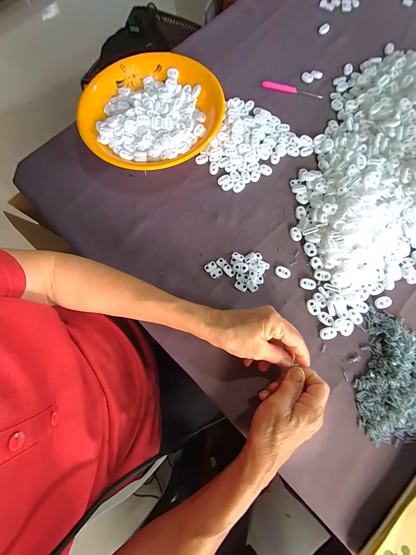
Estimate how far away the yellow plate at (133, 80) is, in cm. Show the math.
Opposite edges: (76, 111), (225, 111)
Real size across the line of sight ≈ 25.8 cm
Size in the image = 225 - 76 = 149 px
Focal length ≈ 220 px
Depth = focal length · real size / size in the image = 220 · 25.8 / 149 = 38.1 cm
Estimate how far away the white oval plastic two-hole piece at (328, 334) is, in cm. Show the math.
Opposite edges: (319, 333), (337, 333)
Real size across the line of sight ≈ 2.5 cm
Size in the image = 337 - 319 = 18 px
Depth = focal length · real size / size in the image = 220 · 2.5 / 18 = 30.6 cm
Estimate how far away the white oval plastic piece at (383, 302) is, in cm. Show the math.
Opposite edges: (374, 302), (392, 302)
Real size across the line of sight ≈ 2.6 cm
Size in the image = 392 - 374 = 18 px
Depth = focal length · real size / size in the image = 220 · 2.6 / 18 = 31.8 cm
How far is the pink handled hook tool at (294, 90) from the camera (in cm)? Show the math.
Opposite edges: (261, 83), (323, 97)
Real size across the line of sight ≈ 11.7 cm
Size in the image = √((323 - 261)² + (97 - 83)²) = 64 px
Depth = focal length · real size / size in the image = 220 · 11.7 / 64 = 40.2 cm
